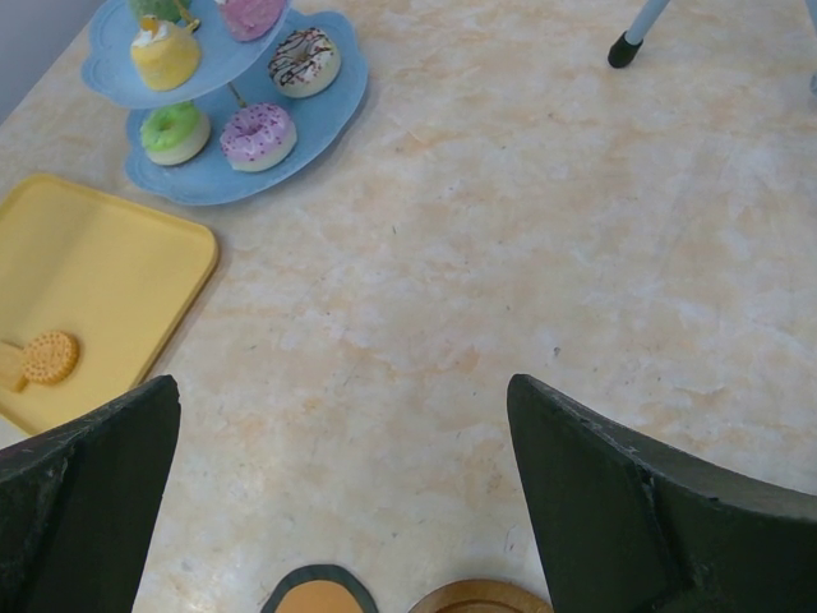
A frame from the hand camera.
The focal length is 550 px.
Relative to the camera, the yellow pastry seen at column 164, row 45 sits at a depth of 43.0 centimetres.
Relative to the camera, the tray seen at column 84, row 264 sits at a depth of 52.5 centimetres.
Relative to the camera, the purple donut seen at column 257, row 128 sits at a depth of 49.0 centimetres.
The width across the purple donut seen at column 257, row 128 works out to 6.5 centimetres.
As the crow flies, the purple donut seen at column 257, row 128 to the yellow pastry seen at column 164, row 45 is 9.8 centimetres.
